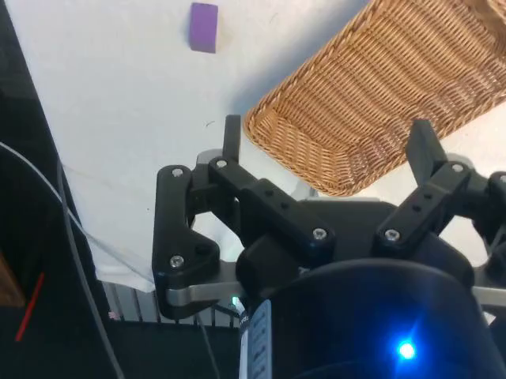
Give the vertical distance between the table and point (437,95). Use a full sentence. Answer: Relative to the table, the height of point (437,95) is 1.5 cm.
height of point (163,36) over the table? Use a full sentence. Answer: Measured up from the table, point (163,36) is at 0.0 cm.
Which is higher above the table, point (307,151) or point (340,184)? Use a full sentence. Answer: The one that's higher is point (340,184).
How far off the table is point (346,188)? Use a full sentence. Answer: Relative to the table, the height of point (346,188) is 6.0 cm.
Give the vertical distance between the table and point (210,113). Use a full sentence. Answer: Measured up from the table, point (210,113) is at 0.0 cm.
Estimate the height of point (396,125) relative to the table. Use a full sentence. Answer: Point (396,125) is 1.9 cm above the table.
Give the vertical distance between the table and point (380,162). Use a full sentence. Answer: Point (380,162) is 4.8 cm above the table.
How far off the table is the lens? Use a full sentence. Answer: The camera is 52.0 cm above the table.
